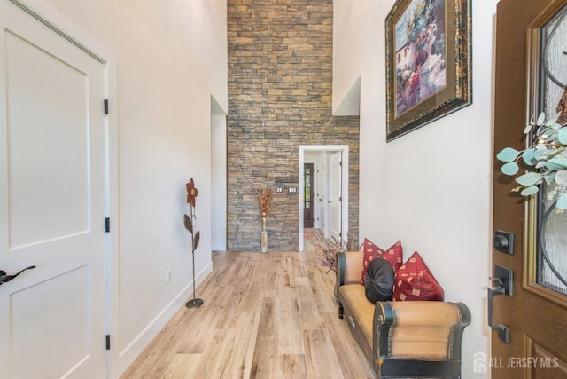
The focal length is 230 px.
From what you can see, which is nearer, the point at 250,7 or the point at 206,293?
the point at 206,293

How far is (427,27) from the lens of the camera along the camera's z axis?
5.05 ft

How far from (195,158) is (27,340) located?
221 centimetres

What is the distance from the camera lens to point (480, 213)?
116cm

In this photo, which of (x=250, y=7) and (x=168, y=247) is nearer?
(x=168, y=247)

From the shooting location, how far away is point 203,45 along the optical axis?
10.6 feet

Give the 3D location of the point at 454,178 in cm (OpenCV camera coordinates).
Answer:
(98, -6, 132)

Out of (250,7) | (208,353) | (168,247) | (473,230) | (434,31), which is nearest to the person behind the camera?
(473,230)

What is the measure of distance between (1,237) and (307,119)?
14.0 ft

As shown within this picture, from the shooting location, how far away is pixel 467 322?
47.9 inches

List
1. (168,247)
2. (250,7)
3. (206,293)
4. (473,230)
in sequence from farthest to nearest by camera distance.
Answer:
(250,7)
(206,293)
(168,247)
(473,230)

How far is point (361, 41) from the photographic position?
9.12 ft

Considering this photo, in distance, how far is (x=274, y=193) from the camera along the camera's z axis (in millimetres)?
4645

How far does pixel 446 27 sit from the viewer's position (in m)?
1.34

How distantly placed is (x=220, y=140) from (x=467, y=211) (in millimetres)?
4193

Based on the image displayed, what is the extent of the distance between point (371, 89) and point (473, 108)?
1.47 meters

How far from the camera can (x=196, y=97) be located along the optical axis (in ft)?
9.86

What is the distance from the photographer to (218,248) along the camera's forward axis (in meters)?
4.67

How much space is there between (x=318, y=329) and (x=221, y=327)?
35.6 inches

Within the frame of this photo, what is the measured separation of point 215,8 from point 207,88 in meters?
1.52

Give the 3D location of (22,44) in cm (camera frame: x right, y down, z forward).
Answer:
(-122, -68, 108)

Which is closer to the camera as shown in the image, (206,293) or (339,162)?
(206,293)

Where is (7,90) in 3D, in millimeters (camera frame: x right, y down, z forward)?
(-1231, -439, 1029)
